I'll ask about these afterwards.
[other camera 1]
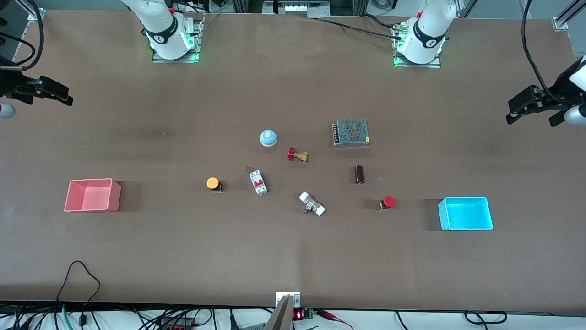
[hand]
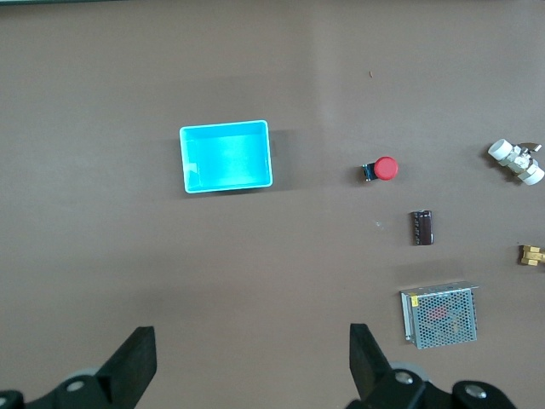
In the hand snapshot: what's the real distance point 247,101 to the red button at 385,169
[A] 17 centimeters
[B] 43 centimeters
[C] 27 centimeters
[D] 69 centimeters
C
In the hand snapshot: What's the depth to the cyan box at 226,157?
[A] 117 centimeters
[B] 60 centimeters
B
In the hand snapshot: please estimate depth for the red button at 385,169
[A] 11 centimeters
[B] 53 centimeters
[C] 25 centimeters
B
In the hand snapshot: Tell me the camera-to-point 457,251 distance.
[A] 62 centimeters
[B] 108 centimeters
A
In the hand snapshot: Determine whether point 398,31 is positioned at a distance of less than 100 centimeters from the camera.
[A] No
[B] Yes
B
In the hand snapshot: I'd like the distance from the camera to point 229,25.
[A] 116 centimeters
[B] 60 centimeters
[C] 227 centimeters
B
